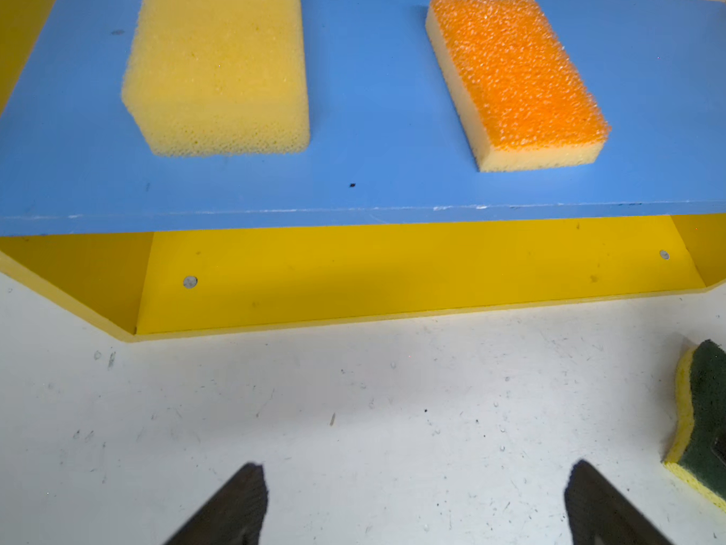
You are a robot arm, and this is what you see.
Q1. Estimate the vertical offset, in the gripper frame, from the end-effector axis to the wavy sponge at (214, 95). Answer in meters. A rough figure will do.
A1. 0.08 m up

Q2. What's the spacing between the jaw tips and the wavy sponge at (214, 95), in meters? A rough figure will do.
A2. 0.15 m

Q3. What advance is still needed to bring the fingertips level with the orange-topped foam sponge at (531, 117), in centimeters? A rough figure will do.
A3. 13 cm

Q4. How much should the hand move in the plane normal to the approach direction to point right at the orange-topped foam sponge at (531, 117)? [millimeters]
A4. 59 mm to the right, 71 mm up

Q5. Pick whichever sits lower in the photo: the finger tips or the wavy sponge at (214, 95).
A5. the finger tips

